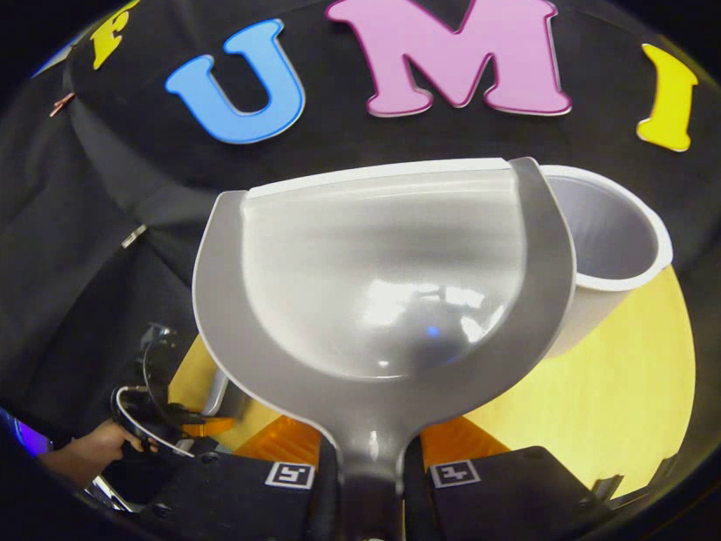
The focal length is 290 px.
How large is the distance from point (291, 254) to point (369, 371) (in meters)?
0.09

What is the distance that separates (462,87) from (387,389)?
520 mm

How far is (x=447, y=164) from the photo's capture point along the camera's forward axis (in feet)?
0.50

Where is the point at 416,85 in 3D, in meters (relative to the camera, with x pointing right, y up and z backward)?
(0.100, 0.380, -0.392)

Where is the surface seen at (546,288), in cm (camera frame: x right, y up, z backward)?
(9.3, -1.0, -11.7)

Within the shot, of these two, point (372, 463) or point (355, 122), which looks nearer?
point (372, 463)

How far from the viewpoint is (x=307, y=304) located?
16.4cm

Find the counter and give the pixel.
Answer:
[616, 394]

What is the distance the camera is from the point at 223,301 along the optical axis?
0.14 m

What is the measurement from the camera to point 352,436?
0.303 ft

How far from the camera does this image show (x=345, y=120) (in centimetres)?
50.6

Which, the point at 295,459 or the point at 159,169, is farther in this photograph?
the point at 159,169

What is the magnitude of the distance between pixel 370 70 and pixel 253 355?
52.3 cm

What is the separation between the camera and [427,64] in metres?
0.33

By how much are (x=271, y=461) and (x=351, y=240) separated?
0.14 meters

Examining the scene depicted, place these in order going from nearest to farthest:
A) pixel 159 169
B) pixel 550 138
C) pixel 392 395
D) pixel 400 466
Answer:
pixel 400 466 → pixel 392 395 → pixel 550 138 → pixel 159 169

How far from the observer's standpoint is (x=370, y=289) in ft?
0.53

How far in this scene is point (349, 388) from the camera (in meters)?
0.13
